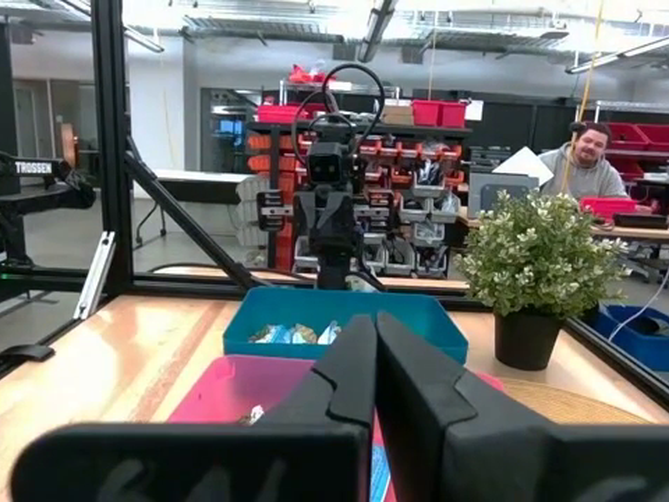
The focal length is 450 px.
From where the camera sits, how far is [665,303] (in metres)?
3.087

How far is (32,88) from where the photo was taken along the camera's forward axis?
437.3 centimetres

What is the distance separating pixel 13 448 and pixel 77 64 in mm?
4996

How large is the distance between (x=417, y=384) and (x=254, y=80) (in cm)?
503.8

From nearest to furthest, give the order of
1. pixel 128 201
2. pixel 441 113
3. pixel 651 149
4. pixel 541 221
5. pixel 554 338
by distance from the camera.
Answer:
pixel 541 221
pixel 554 338
pixel 128 201
pixel 441 113
pixel 651 149

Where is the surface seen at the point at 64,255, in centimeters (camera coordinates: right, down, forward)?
(-187.8, 3.5, 309.2)

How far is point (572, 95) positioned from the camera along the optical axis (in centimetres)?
459.4

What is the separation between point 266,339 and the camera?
54.9 cm

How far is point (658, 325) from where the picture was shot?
2.531m

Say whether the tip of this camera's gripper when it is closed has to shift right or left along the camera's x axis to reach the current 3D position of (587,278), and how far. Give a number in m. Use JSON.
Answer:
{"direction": "right", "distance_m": 0.260}

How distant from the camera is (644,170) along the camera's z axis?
171.51 inches

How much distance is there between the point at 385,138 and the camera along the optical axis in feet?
7.526

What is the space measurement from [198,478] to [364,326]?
63 millimetres

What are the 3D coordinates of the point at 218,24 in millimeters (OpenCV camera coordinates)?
(-1177, -2284, 4526)

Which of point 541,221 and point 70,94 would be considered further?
point 70,94

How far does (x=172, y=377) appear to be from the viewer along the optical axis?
1.626 ft

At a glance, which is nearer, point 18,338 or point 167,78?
point 18,338

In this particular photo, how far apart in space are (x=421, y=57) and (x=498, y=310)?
4596mm

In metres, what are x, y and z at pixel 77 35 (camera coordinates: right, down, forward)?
(-2.498, -2.090, 4.313)

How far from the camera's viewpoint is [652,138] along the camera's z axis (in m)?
4.365

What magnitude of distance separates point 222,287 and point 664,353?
2553 mm

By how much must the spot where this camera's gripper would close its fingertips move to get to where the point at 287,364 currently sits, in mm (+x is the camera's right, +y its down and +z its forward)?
(-51, 85, 302)

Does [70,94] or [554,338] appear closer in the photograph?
[554,338]

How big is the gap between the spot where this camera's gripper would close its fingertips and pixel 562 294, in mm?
430

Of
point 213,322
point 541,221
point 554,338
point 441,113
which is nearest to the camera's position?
point 541,221

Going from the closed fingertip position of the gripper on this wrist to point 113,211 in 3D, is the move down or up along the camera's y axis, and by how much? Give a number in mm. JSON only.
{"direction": "up", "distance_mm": 81}

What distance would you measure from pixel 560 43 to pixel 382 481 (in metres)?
5.124
